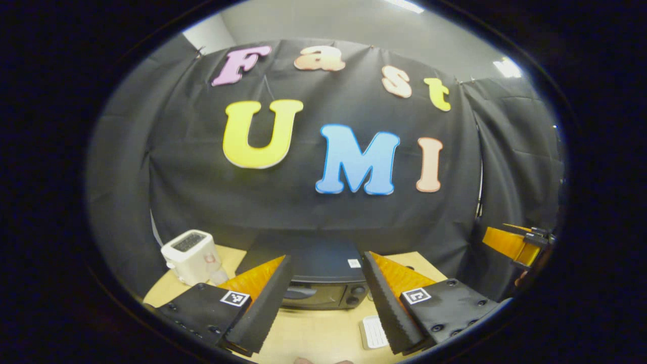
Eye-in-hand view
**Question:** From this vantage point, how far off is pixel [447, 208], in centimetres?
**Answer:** 78.3 centimetres.

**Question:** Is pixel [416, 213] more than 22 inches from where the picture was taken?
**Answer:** Yes.

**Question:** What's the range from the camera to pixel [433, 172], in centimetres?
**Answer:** 73.4 centimetres.

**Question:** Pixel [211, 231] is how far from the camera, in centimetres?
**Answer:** 66.0 centimetres.

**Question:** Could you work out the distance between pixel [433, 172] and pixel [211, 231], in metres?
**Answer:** 1.238 metres.

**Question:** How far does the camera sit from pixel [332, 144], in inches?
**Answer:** 26.1 inches.

